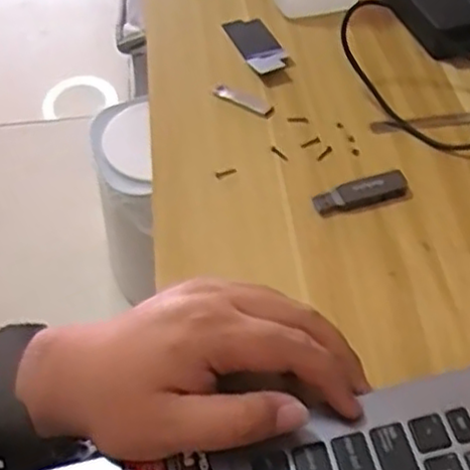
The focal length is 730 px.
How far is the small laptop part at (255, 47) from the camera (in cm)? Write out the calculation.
Edges: (236, 19), (275, 73)
Actual size ≈ 5.3 cm
Apparent size = √((275 - 236)² + (73 - 19)²) = 67 px
Distance = focal length · actual size / apparent size = 730 · 5.3 / 67 = 57.7 cm
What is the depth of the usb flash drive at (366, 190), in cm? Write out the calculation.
Edges: (313, 206), (408, 183)
Actual size ≈ 6.3 cm
Apparent size = √((408 - 313)² + (206 - 183)²) = 98 px
Distance = focal length · actual size / apparent size = 730 · 6.3 / 98 = 46.9 cm
